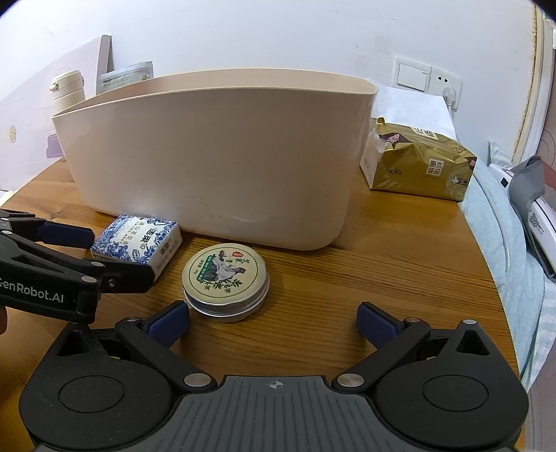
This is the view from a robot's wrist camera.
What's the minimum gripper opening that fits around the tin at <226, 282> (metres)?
0.05 m.

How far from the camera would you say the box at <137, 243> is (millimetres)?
167 mm.

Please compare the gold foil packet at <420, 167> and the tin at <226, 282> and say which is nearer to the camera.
The tin.

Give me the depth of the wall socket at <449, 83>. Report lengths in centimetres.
41 cm.

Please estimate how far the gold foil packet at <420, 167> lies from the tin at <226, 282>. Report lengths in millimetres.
234 mm.

